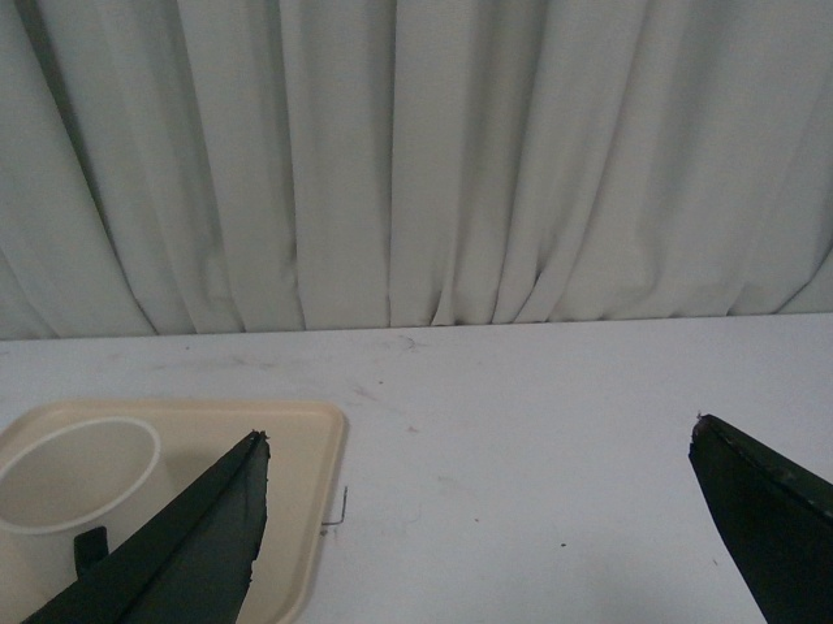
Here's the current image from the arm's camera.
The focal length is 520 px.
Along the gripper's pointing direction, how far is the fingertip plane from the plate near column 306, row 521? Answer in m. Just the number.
0.183

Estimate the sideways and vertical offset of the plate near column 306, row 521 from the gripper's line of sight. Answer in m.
left 0.092, down 0.257

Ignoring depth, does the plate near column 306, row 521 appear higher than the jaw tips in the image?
no

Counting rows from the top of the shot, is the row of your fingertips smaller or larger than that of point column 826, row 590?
smaller

